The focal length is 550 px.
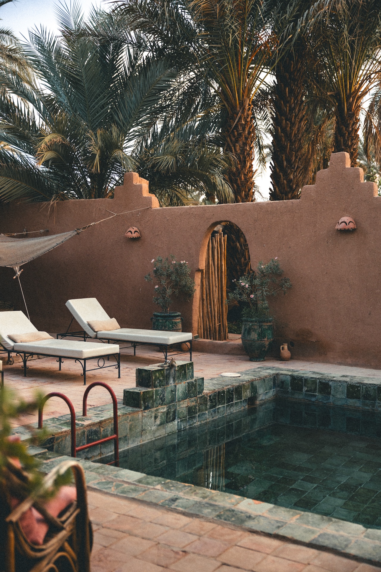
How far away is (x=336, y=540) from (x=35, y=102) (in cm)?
1189

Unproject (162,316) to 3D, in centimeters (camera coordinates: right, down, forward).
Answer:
(-47, 51, 922)

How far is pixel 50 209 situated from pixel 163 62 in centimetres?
400

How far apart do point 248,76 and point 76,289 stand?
5667 mm

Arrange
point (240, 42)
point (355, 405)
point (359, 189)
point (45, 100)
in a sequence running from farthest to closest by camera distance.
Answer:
point (45, 100) > point (240, 42) > point (359, 189) > point (355, 405)

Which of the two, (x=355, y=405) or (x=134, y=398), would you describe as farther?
(x=355, y=405)

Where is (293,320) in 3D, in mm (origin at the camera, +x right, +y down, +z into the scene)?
(1647, 547, 8719)

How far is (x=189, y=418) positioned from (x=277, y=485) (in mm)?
1666

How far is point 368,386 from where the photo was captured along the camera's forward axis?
22.3 ft

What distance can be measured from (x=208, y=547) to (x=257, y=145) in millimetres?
14280

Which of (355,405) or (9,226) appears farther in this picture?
(9,226)

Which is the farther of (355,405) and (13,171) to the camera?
(13,171)

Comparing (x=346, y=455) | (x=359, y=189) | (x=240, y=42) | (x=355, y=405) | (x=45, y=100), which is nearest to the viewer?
(x=346, y=455)

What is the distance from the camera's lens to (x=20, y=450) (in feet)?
4.75

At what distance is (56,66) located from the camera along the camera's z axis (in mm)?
12406

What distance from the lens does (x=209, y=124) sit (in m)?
12.2

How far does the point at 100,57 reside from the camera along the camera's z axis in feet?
41.3

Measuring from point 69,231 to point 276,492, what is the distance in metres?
7.53

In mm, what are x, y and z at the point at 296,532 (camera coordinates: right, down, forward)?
(553, 1290, 2871)

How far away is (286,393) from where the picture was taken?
289 inches

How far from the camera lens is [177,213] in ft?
32.2

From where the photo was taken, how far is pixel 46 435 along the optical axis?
1.55m

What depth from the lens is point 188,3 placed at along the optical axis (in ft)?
36.7
